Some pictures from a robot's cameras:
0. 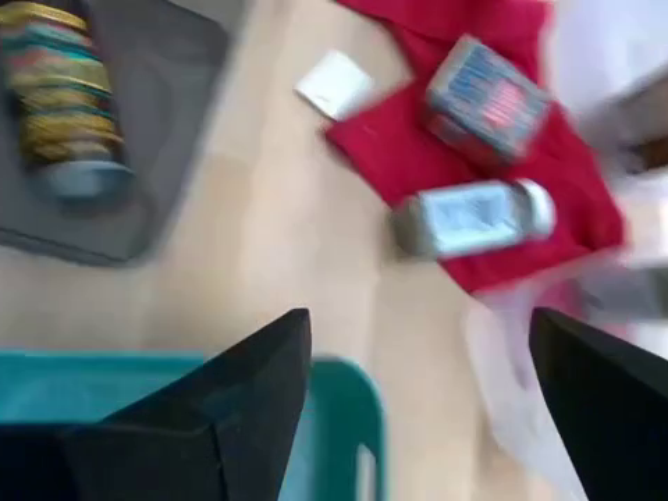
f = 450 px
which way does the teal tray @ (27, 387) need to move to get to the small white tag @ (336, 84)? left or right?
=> Right
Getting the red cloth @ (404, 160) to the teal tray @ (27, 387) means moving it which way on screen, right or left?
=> Left
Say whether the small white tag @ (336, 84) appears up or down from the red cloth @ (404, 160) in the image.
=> Up
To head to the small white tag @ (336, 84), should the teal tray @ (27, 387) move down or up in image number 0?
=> Up
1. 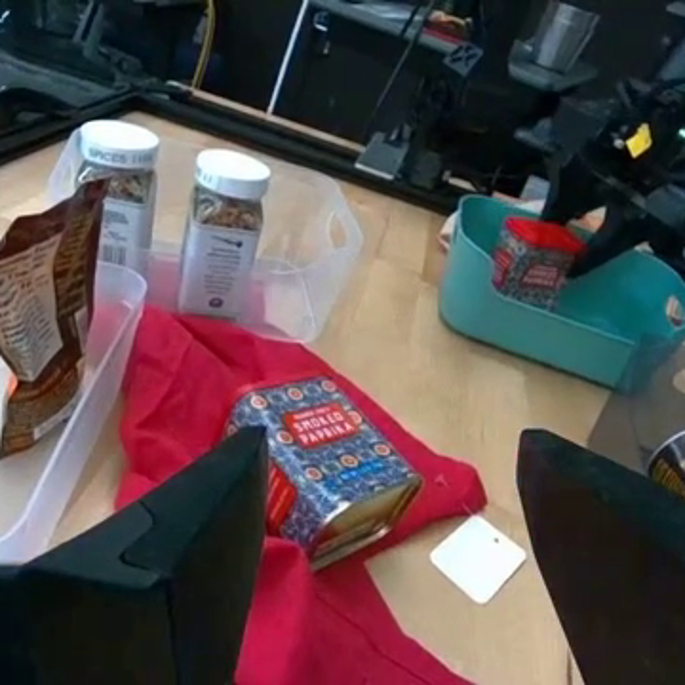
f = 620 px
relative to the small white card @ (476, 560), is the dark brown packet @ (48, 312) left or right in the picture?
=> Left
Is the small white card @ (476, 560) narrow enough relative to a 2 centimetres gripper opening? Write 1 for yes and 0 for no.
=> 0
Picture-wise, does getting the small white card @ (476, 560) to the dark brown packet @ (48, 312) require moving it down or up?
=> Up
